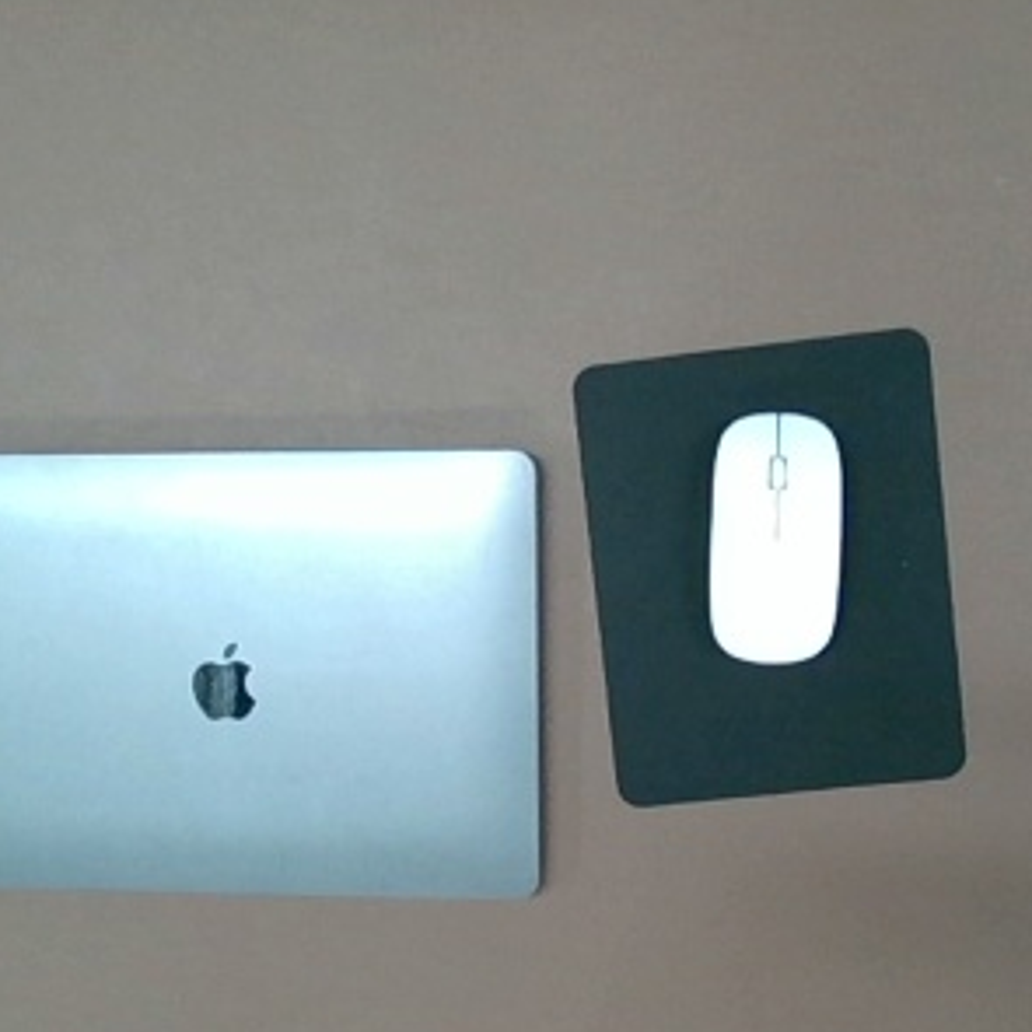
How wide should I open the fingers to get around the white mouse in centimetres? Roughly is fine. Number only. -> 6
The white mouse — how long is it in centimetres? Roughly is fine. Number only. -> 11
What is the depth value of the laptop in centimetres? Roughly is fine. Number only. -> 65
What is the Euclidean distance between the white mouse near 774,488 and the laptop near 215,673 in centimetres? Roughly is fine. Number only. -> 28
